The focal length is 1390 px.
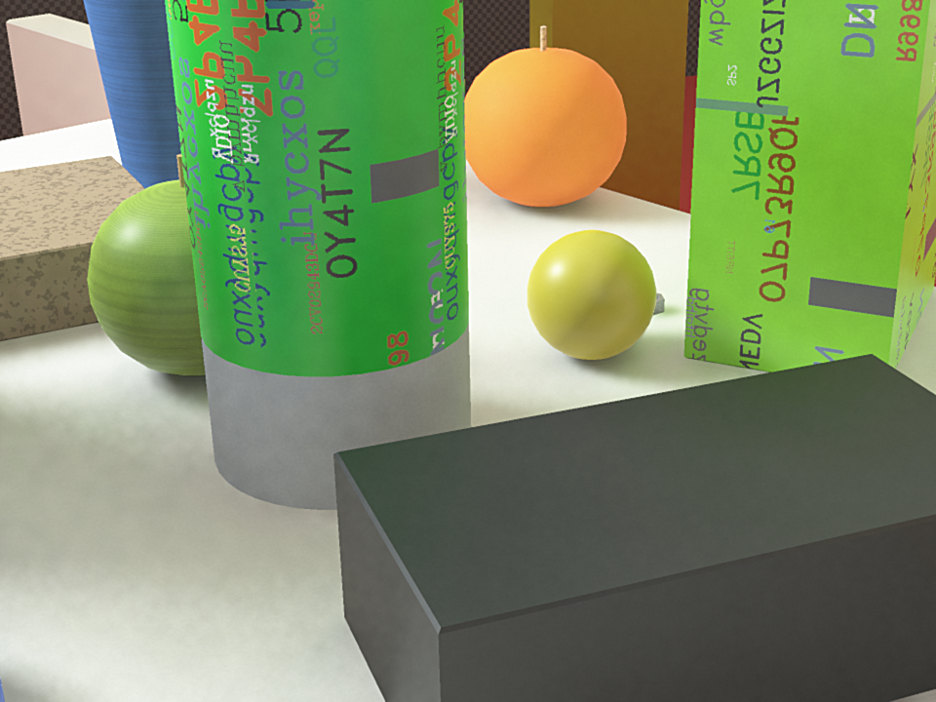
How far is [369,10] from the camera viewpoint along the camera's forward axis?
0.326 m

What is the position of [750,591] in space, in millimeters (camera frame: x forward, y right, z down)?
(272, 55, 47)

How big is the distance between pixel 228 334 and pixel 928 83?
8.56 inches

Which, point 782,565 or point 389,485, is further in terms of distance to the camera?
point 389,485

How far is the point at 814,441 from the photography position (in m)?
0.312

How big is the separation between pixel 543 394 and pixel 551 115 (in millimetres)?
171

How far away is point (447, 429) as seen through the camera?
0.386m

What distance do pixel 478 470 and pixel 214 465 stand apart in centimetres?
12.5

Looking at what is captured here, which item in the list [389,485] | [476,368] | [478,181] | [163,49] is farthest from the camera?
[478,181]

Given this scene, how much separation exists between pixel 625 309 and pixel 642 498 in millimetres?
157

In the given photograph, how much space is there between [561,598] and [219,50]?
0.522ft

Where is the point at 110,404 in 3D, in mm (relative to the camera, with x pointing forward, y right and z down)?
(440, -113, 17)

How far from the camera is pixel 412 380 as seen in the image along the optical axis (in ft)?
1.215

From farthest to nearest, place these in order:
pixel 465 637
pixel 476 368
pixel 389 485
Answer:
pixel 476 368 > pixel 389 485 > pixel 465 637

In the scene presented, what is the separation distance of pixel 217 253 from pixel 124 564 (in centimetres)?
8.3

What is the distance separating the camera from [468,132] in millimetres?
592

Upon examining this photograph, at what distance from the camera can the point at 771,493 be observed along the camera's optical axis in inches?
11.46

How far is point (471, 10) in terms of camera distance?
3759mm

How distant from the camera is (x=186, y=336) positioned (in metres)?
0.428

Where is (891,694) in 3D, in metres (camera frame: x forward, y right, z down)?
(0.297, 0.091, 0.074)

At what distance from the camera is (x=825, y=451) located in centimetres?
30.7

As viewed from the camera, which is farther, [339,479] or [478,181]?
[478,181]
